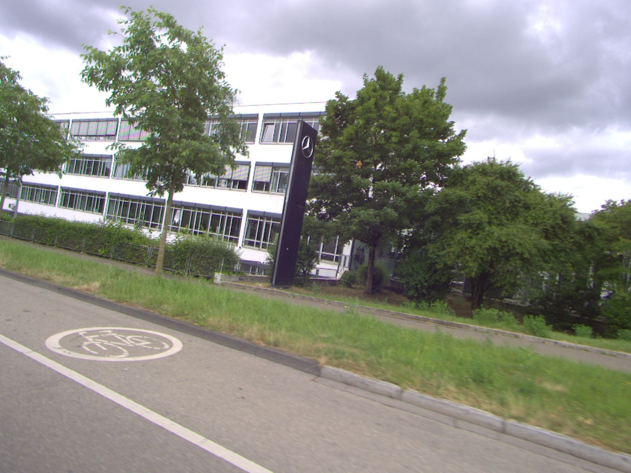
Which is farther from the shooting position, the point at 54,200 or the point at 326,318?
the point at 54,200

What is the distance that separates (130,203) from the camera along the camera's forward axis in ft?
122

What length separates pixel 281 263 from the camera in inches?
577

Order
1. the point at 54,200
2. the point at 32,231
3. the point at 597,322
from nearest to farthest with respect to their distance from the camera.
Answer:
1. the point at 597,322
2. the point at 32,231
3. the point at 54,200

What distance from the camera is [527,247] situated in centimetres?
1250

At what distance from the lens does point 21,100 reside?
1279 centimetres

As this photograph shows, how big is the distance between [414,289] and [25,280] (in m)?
12.7

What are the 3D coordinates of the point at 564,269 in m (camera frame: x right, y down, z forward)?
(8.76, 1.11, 13.88)

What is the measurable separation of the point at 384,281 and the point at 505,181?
28.7 ft

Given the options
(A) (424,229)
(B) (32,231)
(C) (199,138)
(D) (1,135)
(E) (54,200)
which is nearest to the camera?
(C) (199,138)

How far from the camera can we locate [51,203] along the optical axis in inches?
1751

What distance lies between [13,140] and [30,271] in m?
6.32

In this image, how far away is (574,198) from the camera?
14.9 meters

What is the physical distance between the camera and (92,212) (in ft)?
132

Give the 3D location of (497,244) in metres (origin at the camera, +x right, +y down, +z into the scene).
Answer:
(5.95, 0.25, 12.90)

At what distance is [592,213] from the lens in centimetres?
1734

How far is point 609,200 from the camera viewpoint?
14844 mm

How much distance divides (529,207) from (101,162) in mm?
40048

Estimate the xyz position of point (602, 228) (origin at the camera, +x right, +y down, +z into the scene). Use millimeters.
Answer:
(10011, -265, 13857)

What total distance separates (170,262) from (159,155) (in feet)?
25.6

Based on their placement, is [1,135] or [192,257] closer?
[1,135]

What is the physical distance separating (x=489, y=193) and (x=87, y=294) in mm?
12751

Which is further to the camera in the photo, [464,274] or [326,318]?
[464,274]
